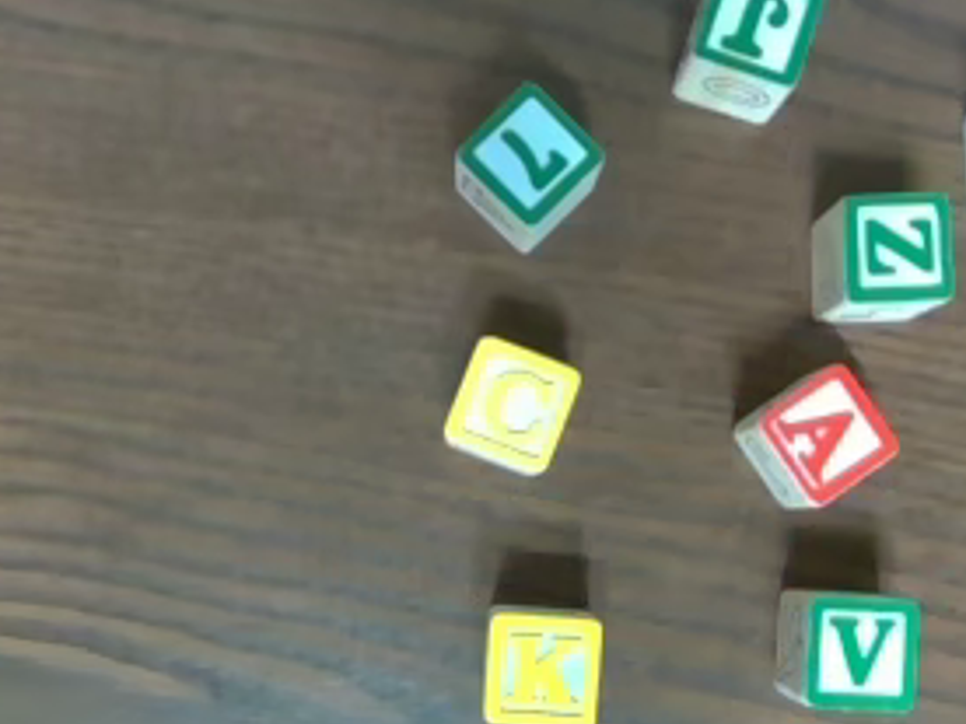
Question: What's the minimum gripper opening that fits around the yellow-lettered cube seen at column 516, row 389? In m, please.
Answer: 0.028 metres

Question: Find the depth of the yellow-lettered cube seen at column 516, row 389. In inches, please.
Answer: 12.1 inches

